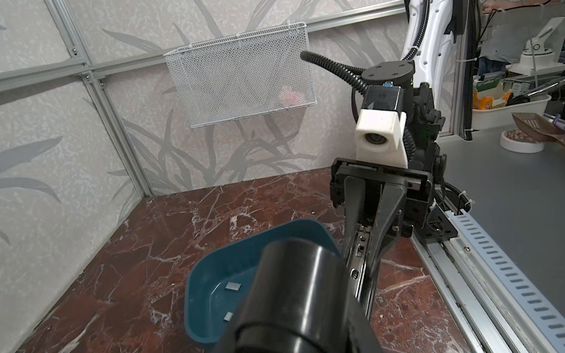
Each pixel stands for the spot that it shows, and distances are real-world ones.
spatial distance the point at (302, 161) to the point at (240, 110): 26.9cm
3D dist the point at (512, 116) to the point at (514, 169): 15.3cm
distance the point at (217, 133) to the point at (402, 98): 70.7cm
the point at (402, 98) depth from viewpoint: 20.7cm
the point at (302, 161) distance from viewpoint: 87.9cm
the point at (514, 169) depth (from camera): 59.9cm
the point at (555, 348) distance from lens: 31.5cm
